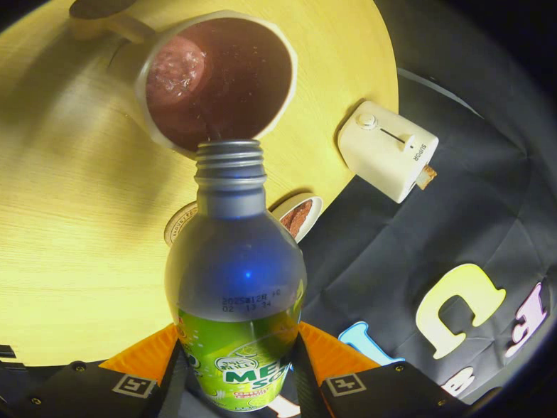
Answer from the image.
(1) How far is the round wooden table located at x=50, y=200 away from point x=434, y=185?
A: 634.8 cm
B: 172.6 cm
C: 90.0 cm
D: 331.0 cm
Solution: C
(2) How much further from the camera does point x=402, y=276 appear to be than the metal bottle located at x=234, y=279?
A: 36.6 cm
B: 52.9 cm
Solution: B
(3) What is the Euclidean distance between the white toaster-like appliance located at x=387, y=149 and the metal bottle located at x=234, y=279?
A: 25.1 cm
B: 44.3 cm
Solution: B
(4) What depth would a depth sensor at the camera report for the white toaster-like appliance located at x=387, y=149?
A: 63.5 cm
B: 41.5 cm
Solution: B
